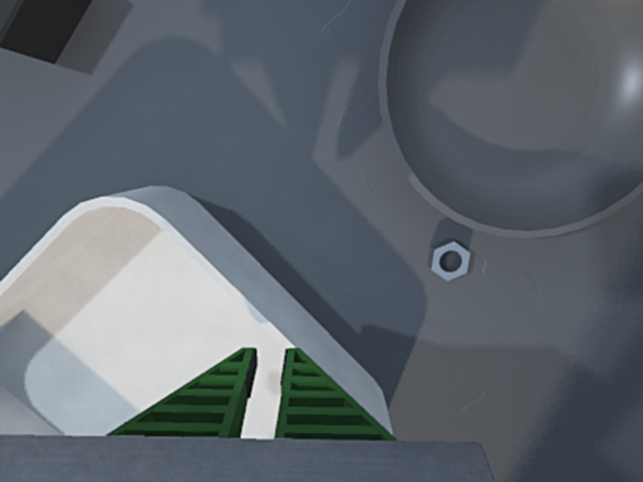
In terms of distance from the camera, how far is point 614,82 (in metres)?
0.17

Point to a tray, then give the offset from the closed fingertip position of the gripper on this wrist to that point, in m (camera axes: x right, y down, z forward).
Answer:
[147,319], offset (-0.066, -0.004, 0.049)

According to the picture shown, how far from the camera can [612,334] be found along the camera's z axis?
0.657 ft

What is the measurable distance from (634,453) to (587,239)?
12.3 centimetres

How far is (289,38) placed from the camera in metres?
0.17

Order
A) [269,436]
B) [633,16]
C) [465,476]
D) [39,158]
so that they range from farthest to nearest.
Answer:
[269,436] > [39,158] > [633,16] > [465,476]

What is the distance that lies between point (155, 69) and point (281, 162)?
6.6cm

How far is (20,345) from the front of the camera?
20.0 cm

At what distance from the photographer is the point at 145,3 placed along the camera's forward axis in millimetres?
169

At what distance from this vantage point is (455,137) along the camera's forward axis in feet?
0.58

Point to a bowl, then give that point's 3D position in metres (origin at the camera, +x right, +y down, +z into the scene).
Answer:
[516, 109], at (0.083, -0.056, 0.173)

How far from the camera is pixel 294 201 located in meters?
0.19

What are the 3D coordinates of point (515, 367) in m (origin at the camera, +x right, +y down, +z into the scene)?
(0.097, 0.063, 0.204)

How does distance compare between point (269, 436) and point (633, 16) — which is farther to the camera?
point (269, 436)

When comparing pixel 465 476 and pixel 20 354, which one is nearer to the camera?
pixel 465 476

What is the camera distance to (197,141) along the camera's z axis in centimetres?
18.1

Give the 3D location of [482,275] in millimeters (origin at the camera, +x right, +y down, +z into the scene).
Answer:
(77, 16, 194)

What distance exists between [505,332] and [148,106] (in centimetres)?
19.6

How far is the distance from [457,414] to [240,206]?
0.500 feet

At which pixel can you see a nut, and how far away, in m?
(455, 266), 0.189 m
